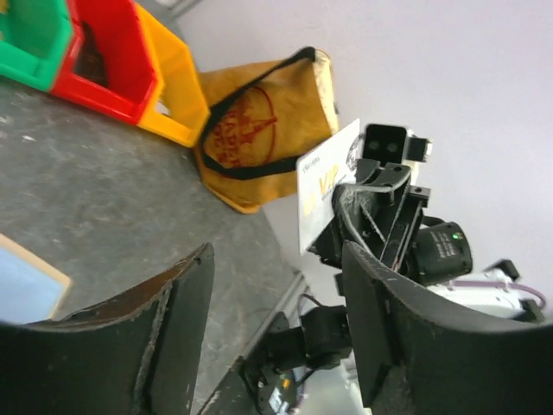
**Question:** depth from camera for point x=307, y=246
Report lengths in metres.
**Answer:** Around 0.186 metres.

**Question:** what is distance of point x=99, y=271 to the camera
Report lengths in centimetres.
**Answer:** The depth is 35.3 centimetres.

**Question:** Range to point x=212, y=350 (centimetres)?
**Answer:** Roughly 45.9 centimetres from the viewpoint.

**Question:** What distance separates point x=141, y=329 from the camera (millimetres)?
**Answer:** I'd estimate 78 millimetres.

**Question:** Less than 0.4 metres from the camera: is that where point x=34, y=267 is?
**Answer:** Yes

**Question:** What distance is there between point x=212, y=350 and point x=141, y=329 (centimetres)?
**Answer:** Estimated: 42.0 centimetres.

